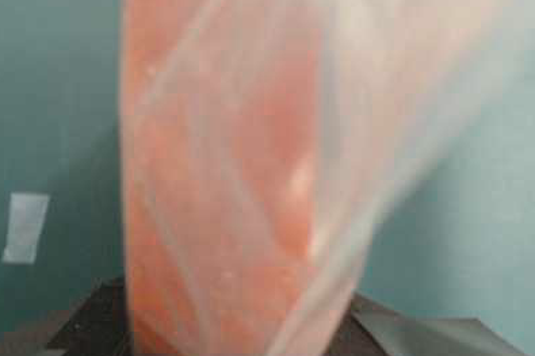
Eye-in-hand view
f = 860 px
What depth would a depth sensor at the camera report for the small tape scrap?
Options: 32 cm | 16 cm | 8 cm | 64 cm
16 cm
